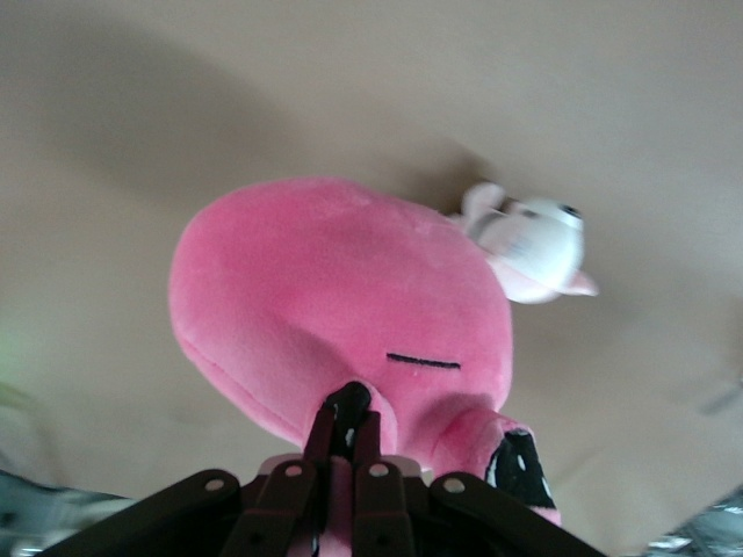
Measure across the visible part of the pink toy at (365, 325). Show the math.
Physical span ≈ 14.9 cm
Edge pixels: (172, 268), (511, 368)
Span in the image = √((511 - 172)² + (368 - 268)²) = 353 px
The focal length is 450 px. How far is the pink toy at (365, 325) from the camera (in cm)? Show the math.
Depth = focal length · physical span / span in the image = 450 · 14.9 / 353 = 19.0 cm
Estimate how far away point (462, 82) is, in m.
0.477
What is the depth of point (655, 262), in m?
0.665
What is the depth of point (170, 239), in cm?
52.6
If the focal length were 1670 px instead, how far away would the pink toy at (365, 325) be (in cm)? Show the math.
Depth = focal length · physical span / span in the image = 1670 · 14.9 / 353 = 70.5 cm
